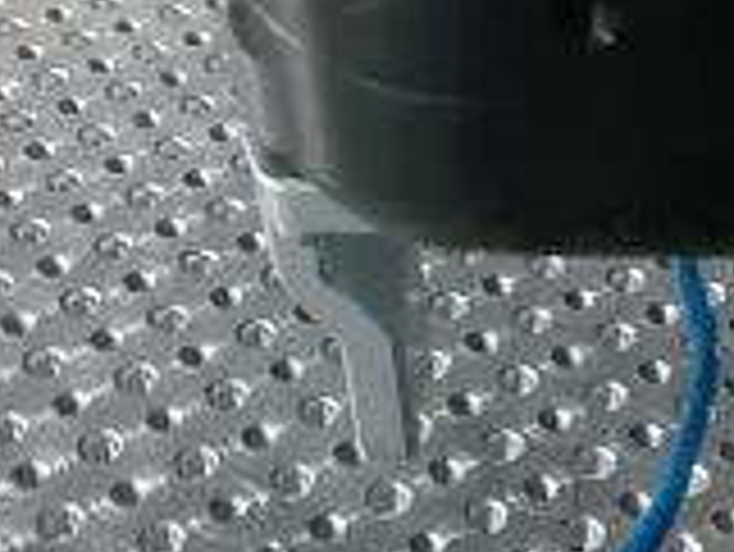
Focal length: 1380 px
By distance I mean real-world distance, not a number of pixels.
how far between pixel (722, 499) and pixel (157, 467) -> 11.7 cm.
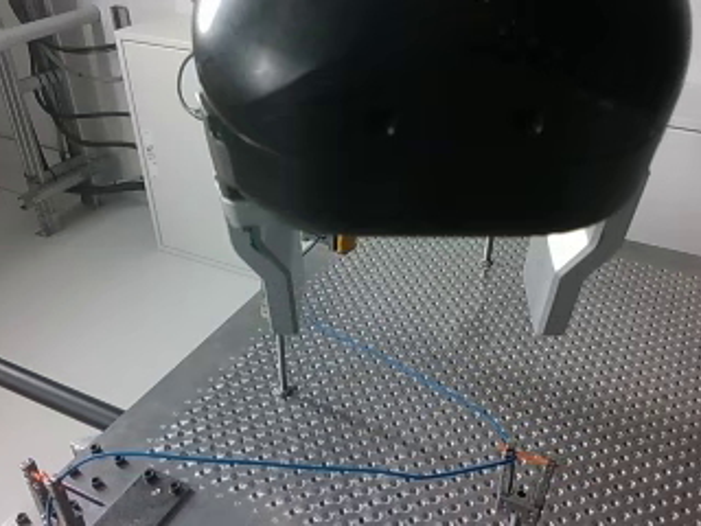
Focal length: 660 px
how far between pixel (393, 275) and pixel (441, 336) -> 14.7 cm.
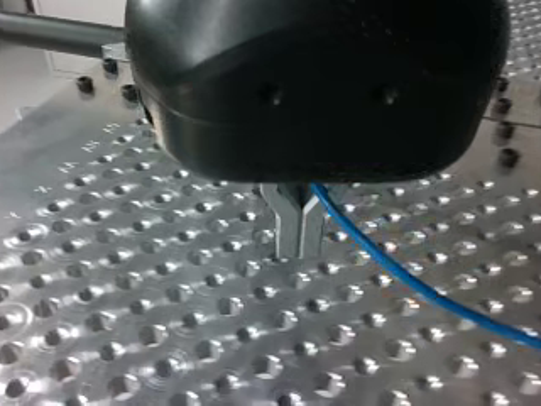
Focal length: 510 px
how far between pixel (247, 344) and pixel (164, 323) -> 3.0 cm.
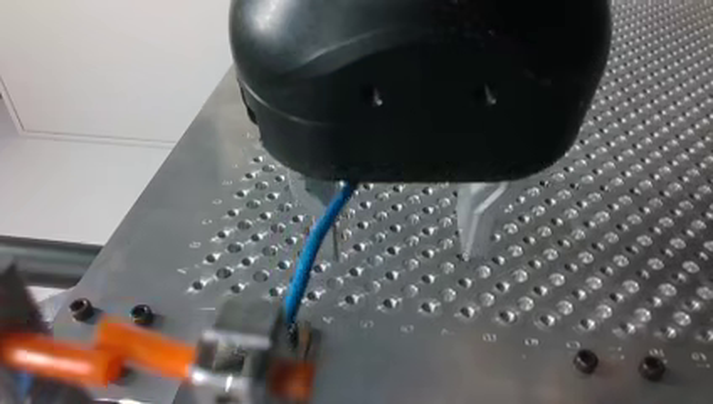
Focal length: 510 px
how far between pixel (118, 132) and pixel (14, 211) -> 37.0 cm.
